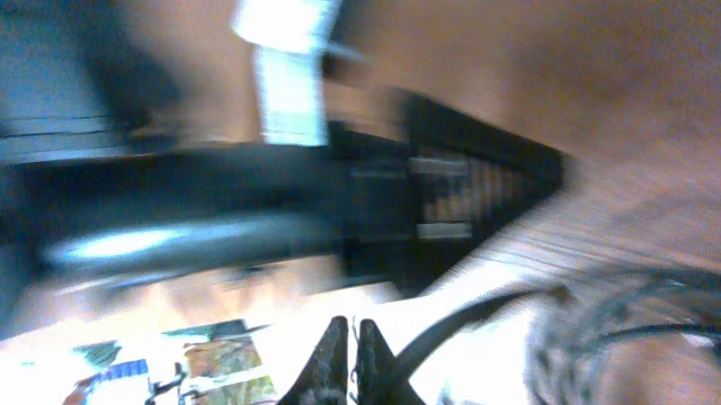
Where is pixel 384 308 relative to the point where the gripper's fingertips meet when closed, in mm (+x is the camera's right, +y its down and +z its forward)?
(26, 67, 249)

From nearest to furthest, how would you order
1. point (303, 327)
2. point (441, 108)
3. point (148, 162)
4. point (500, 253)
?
point (441, 108) → point (148, 162) → point (500, 253) → point (303, 327)

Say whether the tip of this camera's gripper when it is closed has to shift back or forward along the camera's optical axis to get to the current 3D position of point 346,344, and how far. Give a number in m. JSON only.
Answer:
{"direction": "back", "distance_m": 0.017}

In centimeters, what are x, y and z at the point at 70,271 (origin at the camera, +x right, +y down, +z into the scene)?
(-10.8, 2.7, 13.6)

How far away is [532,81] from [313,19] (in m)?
0.13

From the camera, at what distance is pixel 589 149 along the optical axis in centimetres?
18.4

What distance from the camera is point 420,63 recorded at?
29.5cm

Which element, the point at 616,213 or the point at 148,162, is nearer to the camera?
the point at 148,162

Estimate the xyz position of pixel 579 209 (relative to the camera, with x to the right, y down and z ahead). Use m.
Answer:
(0.116, 0.004, 0.189)

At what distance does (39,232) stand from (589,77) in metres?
0.25

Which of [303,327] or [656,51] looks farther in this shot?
[303,327]

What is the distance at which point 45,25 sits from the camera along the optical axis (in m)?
0.11

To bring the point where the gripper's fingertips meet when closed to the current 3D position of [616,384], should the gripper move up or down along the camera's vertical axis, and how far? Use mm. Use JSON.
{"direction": "down", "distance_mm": 54}

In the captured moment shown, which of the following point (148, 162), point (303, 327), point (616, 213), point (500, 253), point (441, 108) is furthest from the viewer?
point (303, 327)

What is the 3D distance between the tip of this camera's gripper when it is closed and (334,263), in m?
0.04

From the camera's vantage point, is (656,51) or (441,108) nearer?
(441,108)

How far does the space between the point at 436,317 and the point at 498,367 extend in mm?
60

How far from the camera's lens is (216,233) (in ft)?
0.47

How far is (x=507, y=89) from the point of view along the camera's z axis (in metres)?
0.23

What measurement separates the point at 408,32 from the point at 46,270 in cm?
28.8

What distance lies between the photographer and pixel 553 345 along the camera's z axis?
0.20m

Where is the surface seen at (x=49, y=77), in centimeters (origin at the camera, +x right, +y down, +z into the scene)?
(-9.9, -4.0, 11.6)

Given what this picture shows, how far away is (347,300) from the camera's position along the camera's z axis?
40.8cm

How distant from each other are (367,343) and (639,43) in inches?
7.29

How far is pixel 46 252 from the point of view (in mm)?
132

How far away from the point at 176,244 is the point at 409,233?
9.1 centimetres

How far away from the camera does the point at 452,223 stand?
0.414 feet
